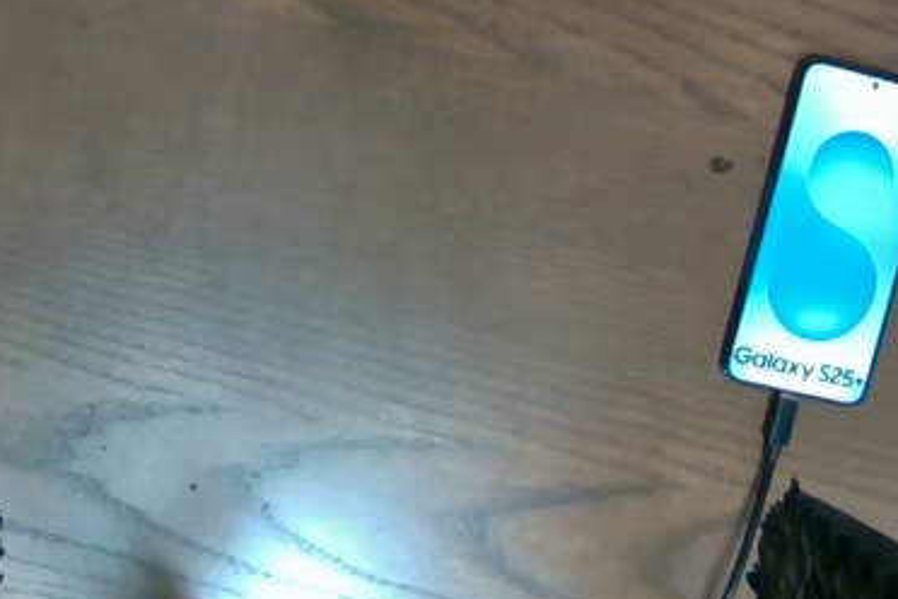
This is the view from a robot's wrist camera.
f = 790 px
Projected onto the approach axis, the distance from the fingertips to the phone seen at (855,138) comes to 11.4 in.
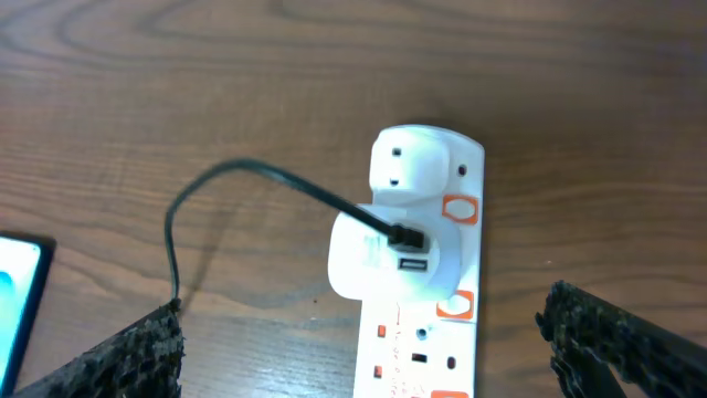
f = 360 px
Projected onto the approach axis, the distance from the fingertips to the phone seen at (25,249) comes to 7.2 in.
